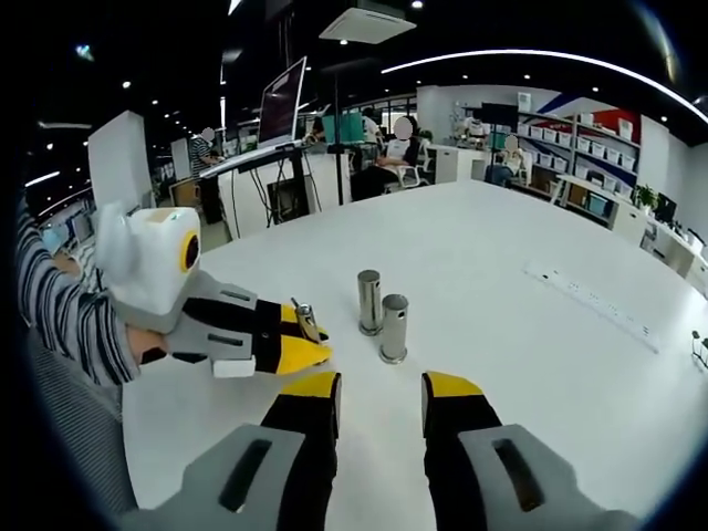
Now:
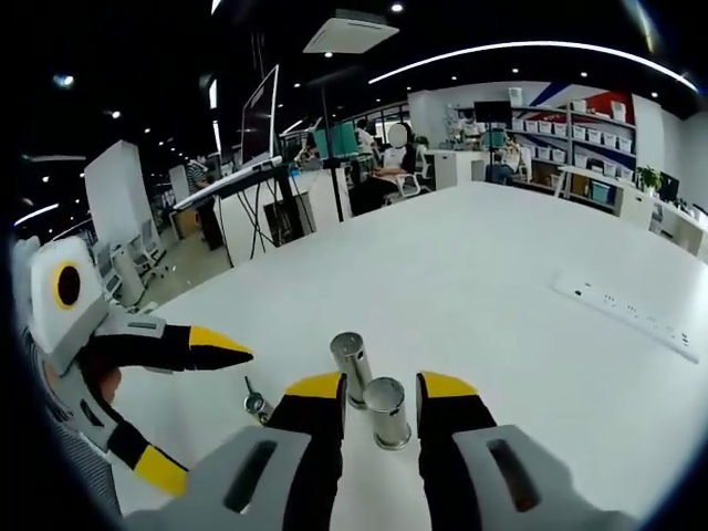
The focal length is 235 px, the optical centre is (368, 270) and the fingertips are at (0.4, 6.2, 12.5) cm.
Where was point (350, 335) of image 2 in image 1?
[369, 272]
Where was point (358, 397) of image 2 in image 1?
[369, 326]
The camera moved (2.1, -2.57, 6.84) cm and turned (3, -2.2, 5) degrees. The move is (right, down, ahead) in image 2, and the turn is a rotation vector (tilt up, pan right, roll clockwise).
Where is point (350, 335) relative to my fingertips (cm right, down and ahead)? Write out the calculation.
Same point in image 1: (369, 272)
Lens distortion: small
Corrected for the turn = (369, 272) rotated by (-3, 2.2, -5) degrees = (379, 284)
Shift in y = 284 - 335 = -51 px
Pixels from centre = 284 - 270 = 14 px
Depth = (focal length · move down - pixels from centre · move ahead) / shift = (235 · (-2.57) - 14 · 6.84) / (-51) = (-603.95 - 95.76) / (-51) = -699.71 / (-51) = 13.7 cm
Right of the camera = (x - centre x) · depth / focal length = (350 - 368) · 13.7 / 235 = -1.0 cm
Down from the camera = (y - centre y) · depth / focal length = (335 - 270) · 13.7 / 235 = 3.8 cm
Offset = (right, down, depth) - fingertips = (-1.0, 3.8, 13.7) - (0.4, 6.2, 12.5) = (-1.4, -2.4, 1.2) cm
Between the fingers? no
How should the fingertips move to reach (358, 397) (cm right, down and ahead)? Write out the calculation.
Same point in image 1: (369, 326)
Lens distortion: too large to triangulate
Estimated depth ≈ 15.0 cm
Right of the camera ≈ -0.7 cm
Down from the camera ≈ 9.1 cm
Offset = (right, down, depth) - fingertips = (-0.7, 9.1, 15.0) - (0.4, 6.2, 12.5) = (-1.1, 2.9, 2.5) cm
Between the fingers? no
